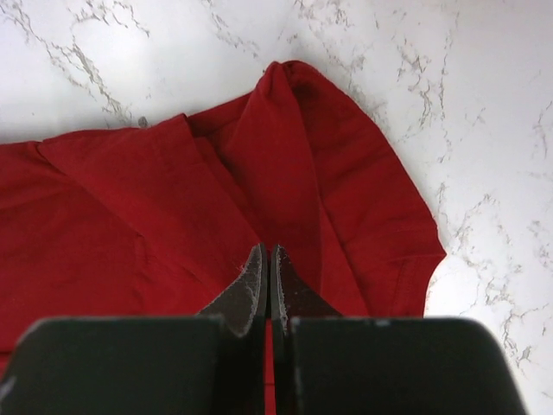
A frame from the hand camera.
- Measure the straight-line distance from the red shirt located at x=285, y=146 to the spot at x=408, y=203.
- Around 9.3 cm.
- Measure the straight-line distance from the spot at x=31, y=243 to the spot at x=401, y=204.
- Around 28.7 cm.
- Measure the straight-line distance from the spot at x=22, y=136 to the spot at x=549, y=159.
- Around 37.9 cm.
